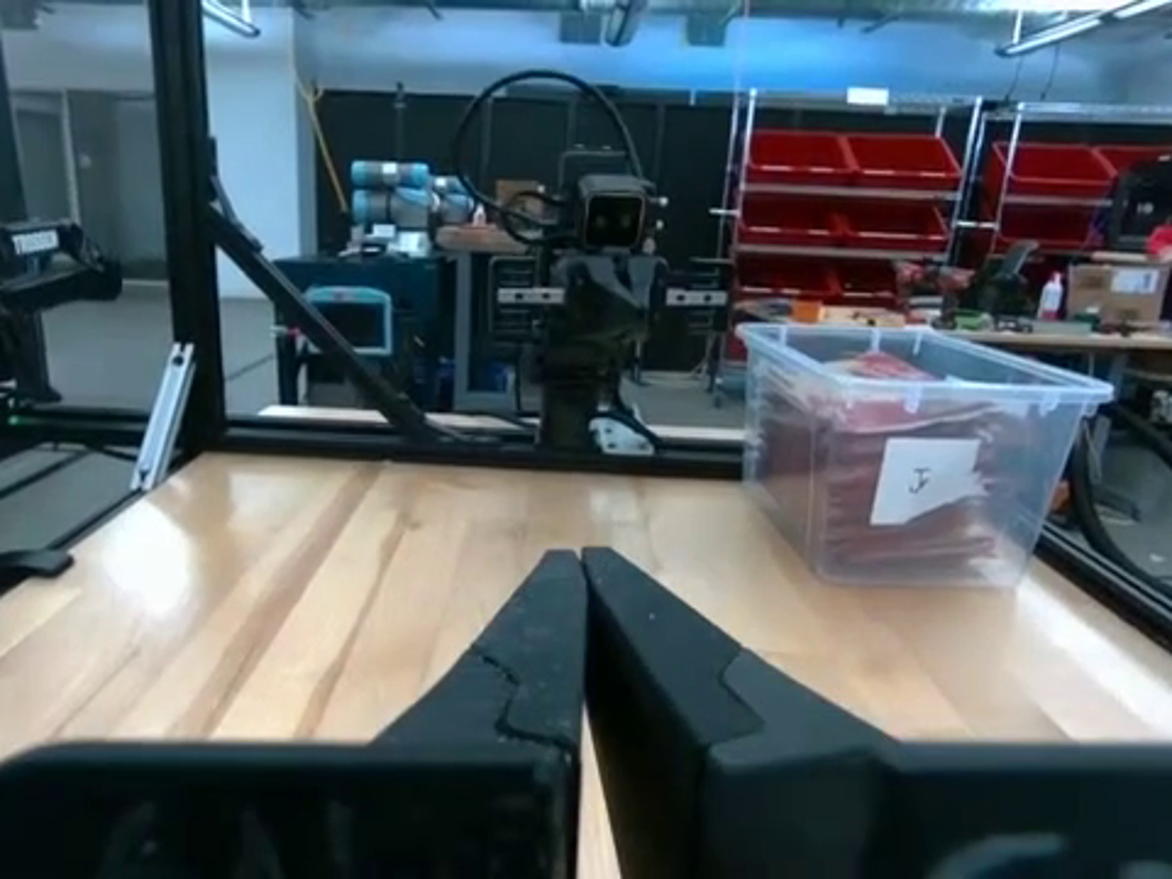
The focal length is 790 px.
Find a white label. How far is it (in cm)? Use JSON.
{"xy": [929, 477], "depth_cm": 51.2}
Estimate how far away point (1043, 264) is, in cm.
350.5
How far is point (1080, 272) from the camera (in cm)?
318.9
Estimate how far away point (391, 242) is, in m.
2.75
